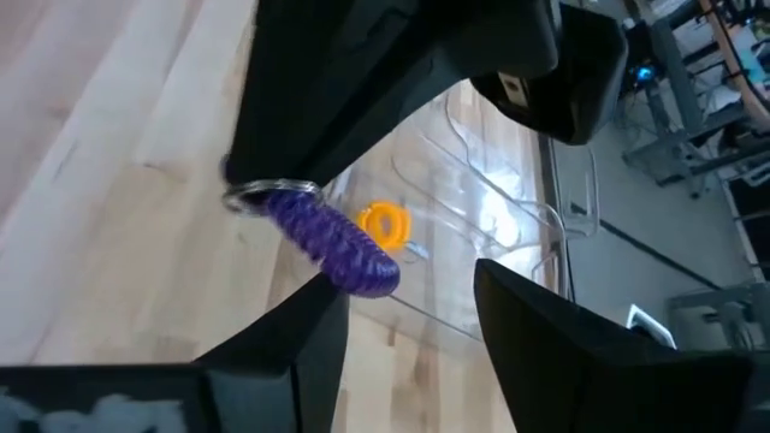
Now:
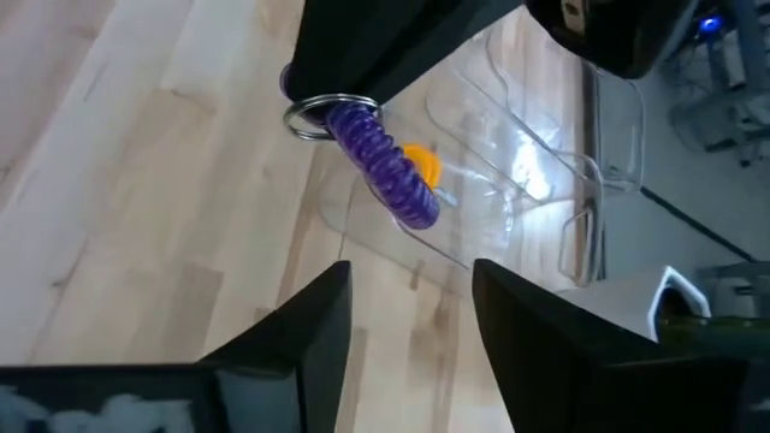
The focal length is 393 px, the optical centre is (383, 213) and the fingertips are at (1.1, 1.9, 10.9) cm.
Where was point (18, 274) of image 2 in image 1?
out of view
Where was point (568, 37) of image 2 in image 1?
[513, 110]
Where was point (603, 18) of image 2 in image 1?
[541, 92]
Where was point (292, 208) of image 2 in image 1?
[267, 272]
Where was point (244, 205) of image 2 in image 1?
[219, 271]
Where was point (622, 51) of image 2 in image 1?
[565, 120]
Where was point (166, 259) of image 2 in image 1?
[138, 332]
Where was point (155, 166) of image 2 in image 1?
[127, 238]
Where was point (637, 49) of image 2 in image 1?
[576, 121]
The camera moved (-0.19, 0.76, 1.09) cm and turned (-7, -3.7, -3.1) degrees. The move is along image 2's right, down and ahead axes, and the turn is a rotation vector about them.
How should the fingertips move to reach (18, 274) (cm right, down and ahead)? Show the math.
Match in image 1: out of view, so can't triangulate
Depth by eye ≈ 23.2 cm
Right of the camera ≈ -21.8 cm
Down from the camera ≈ 3.7 cm
Offset = (right, down, depth) - fingertips = (-21.8, 3.7, 23.2) - (1.1, 1.9, 10.9) = (-22.9, 1.8, 12.3) cm
If I closed now, would that point be between the fingertips? no
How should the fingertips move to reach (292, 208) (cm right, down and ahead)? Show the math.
Match in image 1: (267, 272)
Lens distortion: small
Corrected for the turn = (267, 272) rotated by (7, 3.7, 3.1) degrees = (293, 217)
Shift in y = 217 - 208 = 9 px, too small to triangulate
Depth by eye ≈ 33.3 cm
Right of the camera = (x - centre x) * depth / focal length = (292 - 383) * 33.3 / 393 = -7.7 cm
Down from the camera = (y - centre y) * depth / focal length = (208 - 213) * 33.3 / 393 = -0.4 cm
Offset = (right, down, depth) - fingertips = (-7.7, -0.4, 33.3) - (1.1, 1.9, 10.9) = (-8.8, -2.3, 22.4) cm
If I closed now, would that point be between the fingertips? no
